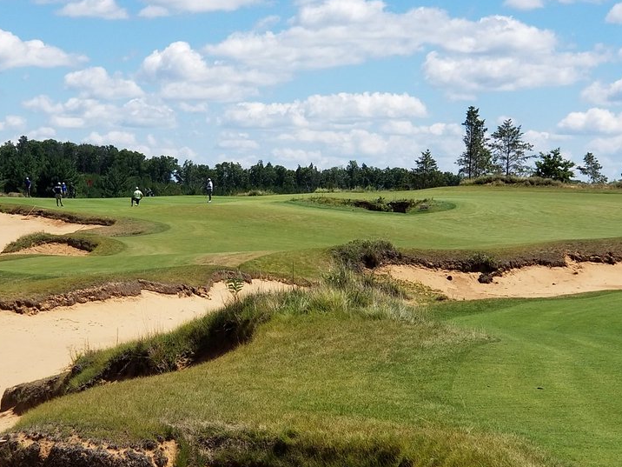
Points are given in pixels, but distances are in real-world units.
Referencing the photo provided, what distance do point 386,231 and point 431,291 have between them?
9571 mm

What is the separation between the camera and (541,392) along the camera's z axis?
9.98 metres

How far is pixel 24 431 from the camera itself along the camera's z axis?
9.56 m

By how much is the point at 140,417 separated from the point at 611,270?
2110 cm

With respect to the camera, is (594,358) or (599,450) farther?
(594,358)

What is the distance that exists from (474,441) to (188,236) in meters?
24.5

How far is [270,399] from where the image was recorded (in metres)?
10.3

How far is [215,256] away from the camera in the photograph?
25.9m

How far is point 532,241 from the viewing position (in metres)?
32.0

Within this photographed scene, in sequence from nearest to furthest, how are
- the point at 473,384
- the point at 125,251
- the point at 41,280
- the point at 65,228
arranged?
1. the point at 473,384
2. the point at 41,280
3. the point at 125,251
4. the point at 65,228

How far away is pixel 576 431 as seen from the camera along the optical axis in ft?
28.2

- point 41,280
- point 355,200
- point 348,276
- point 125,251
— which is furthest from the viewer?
point 355,200

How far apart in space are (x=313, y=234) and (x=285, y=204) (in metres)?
12.7

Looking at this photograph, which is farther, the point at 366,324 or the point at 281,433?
the point at 366,324

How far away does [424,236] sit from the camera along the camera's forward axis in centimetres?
3287

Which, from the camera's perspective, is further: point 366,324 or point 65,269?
point 65,269

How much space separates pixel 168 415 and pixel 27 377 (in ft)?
28.4

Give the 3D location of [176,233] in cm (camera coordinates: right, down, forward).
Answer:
(-484, 0, 3322)

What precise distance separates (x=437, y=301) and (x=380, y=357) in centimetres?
1204

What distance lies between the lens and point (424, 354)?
11.9m

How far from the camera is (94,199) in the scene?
54640mm

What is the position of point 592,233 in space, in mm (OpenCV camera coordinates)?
(10299, 25, 34865)

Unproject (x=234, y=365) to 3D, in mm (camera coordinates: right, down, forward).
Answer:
(-977, 1699, 11835)
